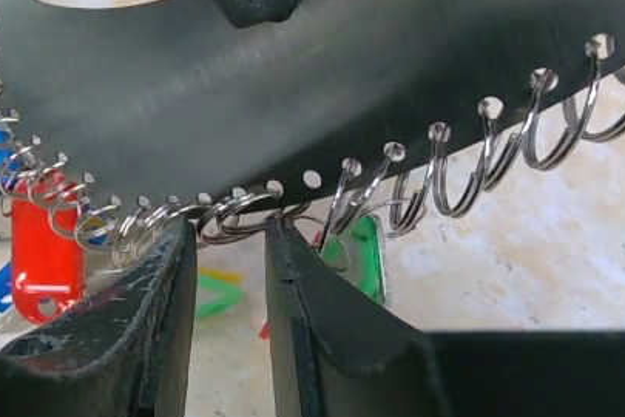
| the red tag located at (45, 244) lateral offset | left: 0.06 m |
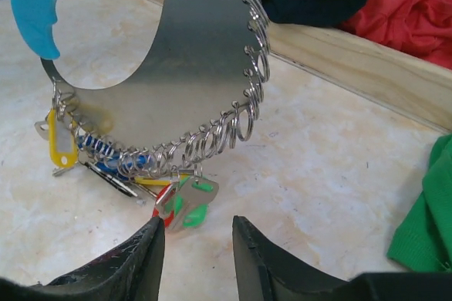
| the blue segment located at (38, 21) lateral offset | left: 0.09 m |
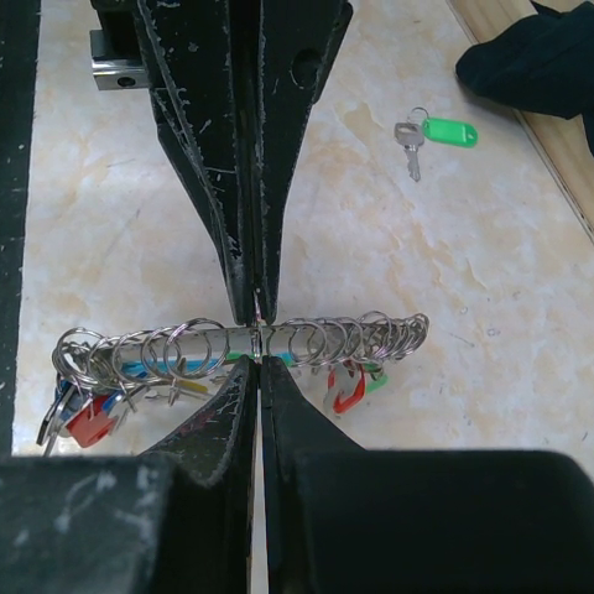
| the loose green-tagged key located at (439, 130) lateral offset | right: 0.14 m |
